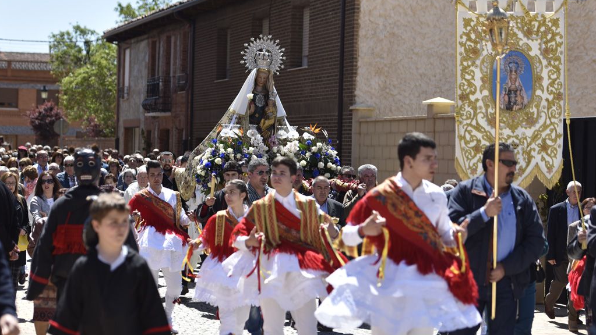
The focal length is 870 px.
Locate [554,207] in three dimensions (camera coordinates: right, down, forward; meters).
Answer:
(3.08, 0.49, 10.43)

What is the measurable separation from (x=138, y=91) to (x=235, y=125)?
19.0 m

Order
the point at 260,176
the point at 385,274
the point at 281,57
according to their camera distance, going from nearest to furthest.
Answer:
the point at 385,274 → the point at 260,176 → the point at 281,57

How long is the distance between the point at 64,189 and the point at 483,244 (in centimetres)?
618

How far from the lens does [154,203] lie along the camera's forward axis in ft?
31.8

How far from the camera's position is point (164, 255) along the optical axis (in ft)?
31.4

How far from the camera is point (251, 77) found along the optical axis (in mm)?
13791

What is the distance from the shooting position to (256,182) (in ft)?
30.1

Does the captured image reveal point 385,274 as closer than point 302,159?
Yes

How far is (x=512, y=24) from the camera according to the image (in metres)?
11.1

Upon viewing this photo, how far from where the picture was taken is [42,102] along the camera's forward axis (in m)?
61.3

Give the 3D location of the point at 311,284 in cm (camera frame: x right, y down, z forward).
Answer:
(11, 93, 692)

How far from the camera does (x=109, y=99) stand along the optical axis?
4416 cm

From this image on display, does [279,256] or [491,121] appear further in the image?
[491,121]

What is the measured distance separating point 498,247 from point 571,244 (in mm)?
1315

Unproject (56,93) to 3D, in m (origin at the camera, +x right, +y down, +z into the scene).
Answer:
(-17.18, -5.24, 61.90)

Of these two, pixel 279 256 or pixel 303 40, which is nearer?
pixel 279 256

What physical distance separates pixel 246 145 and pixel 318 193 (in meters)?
2.57

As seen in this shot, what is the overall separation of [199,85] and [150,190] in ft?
52.5

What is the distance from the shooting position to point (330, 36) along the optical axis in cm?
1887

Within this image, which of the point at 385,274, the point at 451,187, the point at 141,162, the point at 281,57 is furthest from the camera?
the point at 141,162

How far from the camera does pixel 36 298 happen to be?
7.49 m

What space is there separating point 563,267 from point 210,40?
624 inches
